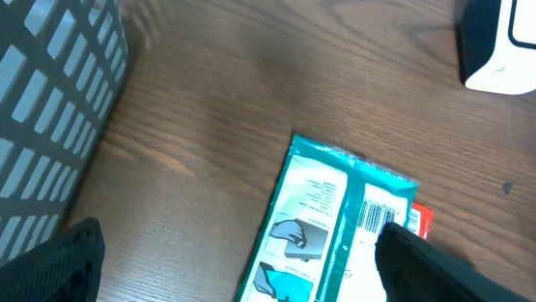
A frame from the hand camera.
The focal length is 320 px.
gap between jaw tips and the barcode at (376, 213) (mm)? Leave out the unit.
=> 253
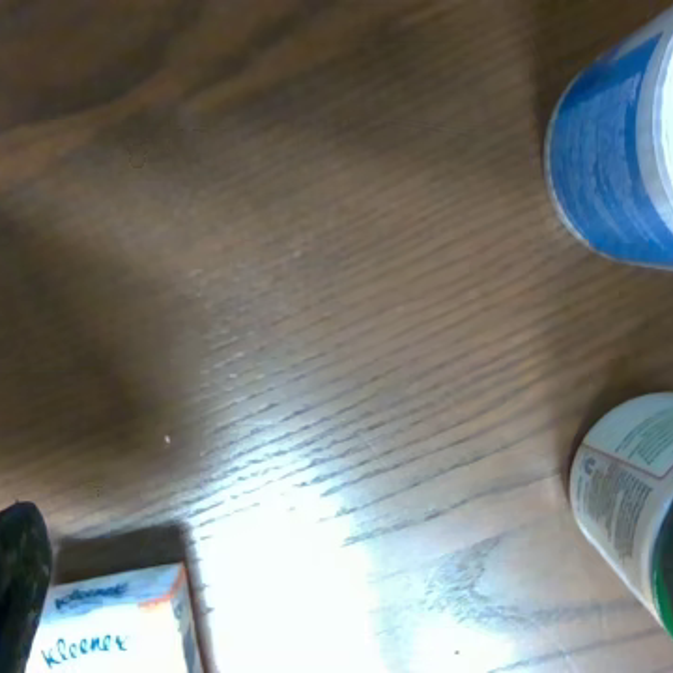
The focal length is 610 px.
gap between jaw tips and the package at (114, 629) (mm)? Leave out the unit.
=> 141
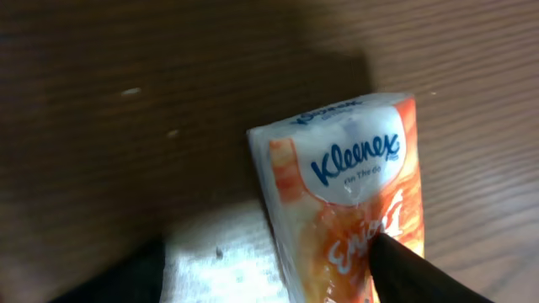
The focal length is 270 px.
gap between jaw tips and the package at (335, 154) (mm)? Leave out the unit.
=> 43
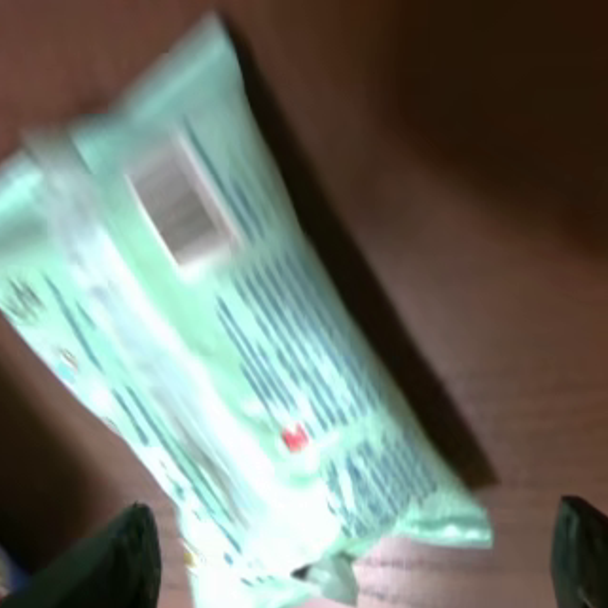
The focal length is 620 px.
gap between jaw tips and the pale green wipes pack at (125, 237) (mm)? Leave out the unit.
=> 87
